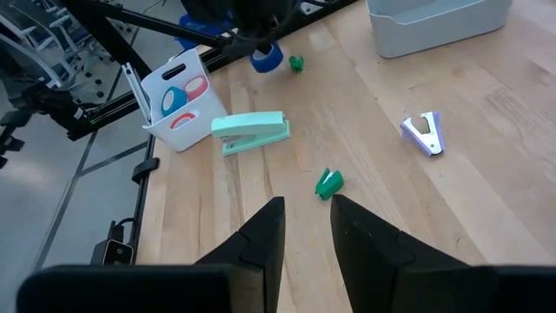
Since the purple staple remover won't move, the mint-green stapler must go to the right in the image to meet it.
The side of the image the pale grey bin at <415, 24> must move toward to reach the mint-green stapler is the left.
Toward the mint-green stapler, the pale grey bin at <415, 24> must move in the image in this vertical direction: down.
